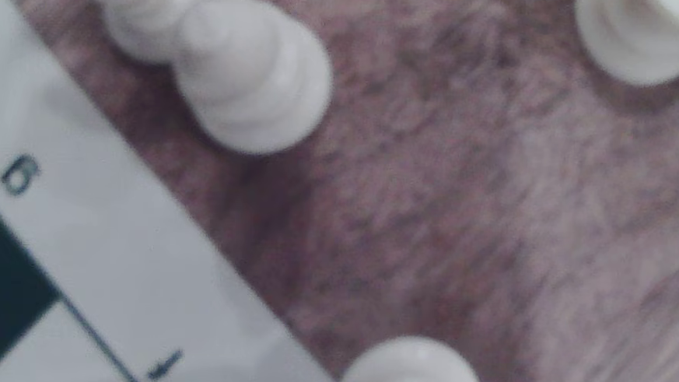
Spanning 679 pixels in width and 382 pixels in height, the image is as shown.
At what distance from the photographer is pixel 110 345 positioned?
14.4 centimetres

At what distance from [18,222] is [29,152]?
0.011 m

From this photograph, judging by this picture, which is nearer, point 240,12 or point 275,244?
point 240,12

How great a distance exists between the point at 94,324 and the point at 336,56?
0.183 ft

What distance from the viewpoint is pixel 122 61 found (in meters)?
0.147

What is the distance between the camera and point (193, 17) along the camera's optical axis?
0.337ft

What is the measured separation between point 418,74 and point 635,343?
0.053 meters

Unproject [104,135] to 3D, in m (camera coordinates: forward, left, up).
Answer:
(0.146, 0.036, 0.009)

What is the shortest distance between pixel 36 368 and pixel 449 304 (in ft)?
0.215

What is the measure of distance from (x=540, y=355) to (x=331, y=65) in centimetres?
5.4

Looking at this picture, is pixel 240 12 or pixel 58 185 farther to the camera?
pixel 58 185

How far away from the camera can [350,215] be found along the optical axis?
0.144 meters

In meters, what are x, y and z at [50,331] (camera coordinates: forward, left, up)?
(0.145, 0.046, -0.022)

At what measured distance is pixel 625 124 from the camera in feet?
0.469

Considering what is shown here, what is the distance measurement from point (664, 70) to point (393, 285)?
0.052 m

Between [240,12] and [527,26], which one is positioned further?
[527,26]

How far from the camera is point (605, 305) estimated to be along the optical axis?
14.1cm

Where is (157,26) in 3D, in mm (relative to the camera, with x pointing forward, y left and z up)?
(138, 27, 24)

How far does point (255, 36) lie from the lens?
10.7cm

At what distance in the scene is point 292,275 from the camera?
144 millimetres

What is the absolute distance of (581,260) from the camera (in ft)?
0.466
